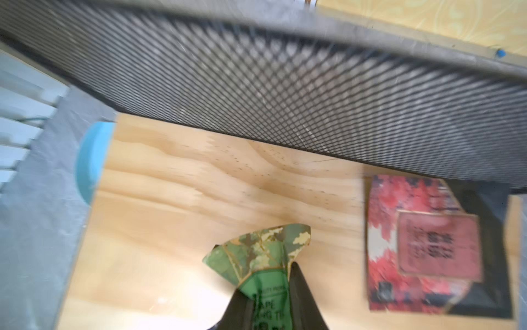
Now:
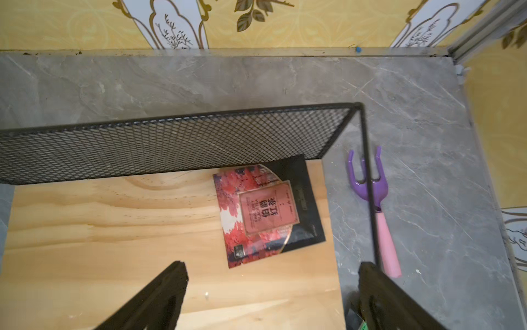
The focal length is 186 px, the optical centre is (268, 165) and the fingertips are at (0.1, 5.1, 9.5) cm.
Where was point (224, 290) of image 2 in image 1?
out of view
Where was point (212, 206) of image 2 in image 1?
[356, 215]
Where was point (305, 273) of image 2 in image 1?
out of view
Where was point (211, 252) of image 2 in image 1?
[345, 278]
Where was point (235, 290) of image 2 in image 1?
out of view
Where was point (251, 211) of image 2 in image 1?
[412, 241]
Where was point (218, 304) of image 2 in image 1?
out of view
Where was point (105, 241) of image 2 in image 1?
[213, 218]
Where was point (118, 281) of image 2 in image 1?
[220, 278]
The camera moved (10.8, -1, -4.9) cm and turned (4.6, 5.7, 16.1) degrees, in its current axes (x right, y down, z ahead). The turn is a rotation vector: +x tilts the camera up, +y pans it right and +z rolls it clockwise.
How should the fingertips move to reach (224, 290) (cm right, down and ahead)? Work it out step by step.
In image 1: out of view, so can't triangulate
Depth by eye ≈ 16.1 cm
Right of the camera ≈ -3.8 cm
Down from the camera ≈ 10.1 cm
Offset = (right, down, depth) - fingertips = (-3.8, 10.1, 16.1) - (0.1, 5.1, 9.5) = (-3.9, 5.0, 6.6) cm
Would closing now pinch that exact spot? no
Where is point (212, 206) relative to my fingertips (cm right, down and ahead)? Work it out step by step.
In image 1: (356, 215)
Lens distortion: small
Without the rotation = (356, 215) rotated by (-4.6, -5.7, -16.1) degrees = (348, 205)
Shift in x = 348 - 212 = 136 px
Pixels from centre = 348 - 268 = 80 px
Depth = (focal length · move right - pixels from centre · move ahead) / shift = (186 · 10.8 - 80 · (-4.9)) / 136 = (2008.8 - (-392)) / 136 = 2400.8 / 136 = 17.7 cm
Right of the camera ≈ -5.4 cm
Down from the camera ≈ 3.6 cm
Offset = (right, down, depth) - fingertips = (-5.4, 3.6, 17.7) - (0.1, 5.1, 9.5) = (-5.5, -1.5, 8.2) cm
Would closing now pinch that exact spot? no
